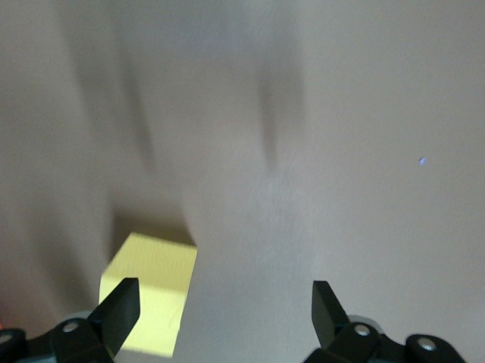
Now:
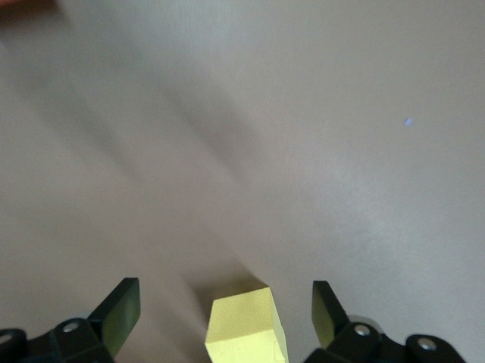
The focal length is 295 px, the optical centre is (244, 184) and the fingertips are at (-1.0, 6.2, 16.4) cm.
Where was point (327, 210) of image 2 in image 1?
[300, 204]
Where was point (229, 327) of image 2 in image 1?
[136, 271]
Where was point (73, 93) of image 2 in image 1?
out of view
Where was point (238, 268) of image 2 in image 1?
[175, 213]
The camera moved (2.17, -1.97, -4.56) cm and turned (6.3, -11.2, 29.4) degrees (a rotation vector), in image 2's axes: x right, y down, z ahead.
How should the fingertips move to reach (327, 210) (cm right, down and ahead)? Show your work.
Same point in image 1: (300, 204)
Lens distortion: small
Without the rotation = (300, 204) rotated by (-6.3, 11.2, -29.4) degrees = (372, 190)
Disparity in x = 372 - 327 = 45 px
Pixels from centre = 372 - 244 = 128 px
Depth = (focal length * move right - pixels from centre * move ahead) / disparity = (295 * 2.17 - 128 * (-4.56)) / 45 = (640.15 - (-583.68)) / 45 = 1223.83 / 45 = 27.2 cm
Right of the camera = (x - centre x) * depth / focal length = (327 - 244) * 27.2 / 295 = 7.7 cm
Down from the camera = (y - centre y) * depth / focal length = (210 - 184) * 27.2 / 295 = 2.4 cm
From the fingertips = (right, down, depth) - fingertips = (7.7, 2.4, 27.2) - (-1.0, 6.2, 16.4) = (8.7, -3.8, 10.8) cm
Would the fingertips close on that exact spot? no
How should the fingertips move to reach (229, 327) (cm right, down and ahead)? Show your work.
Same point in image 1: (136, 271)
Lens distortion: small
Without the rotation = (136, 271) rotated by (-6.3, 11.2, -29.4) degrees = (256, 331)
Disparity in x = 256 - 229 = 27 px
Pixels from centre = 256 - 244 = 12 px
Depth = (focal length * move right - pixels from centre * move ahead) / disparity = (295 * 2.17 - 12 * (-4.56)) / 27 = (640.15 - (-54.72)) / 27 = 694.87 / 27 = 25.7 cm
Right of the camera ~ -1.4 cm
Down from the camera ~ 12.6 cm
From the fingertips = (right, down, depth) - fingertips = (-1.4, 12.6, 25.7) - (-1.0, 6.2, 16.4) = (-0.4, 6.4, 9.3) cm
Would the fingertips close on that exact spot? no
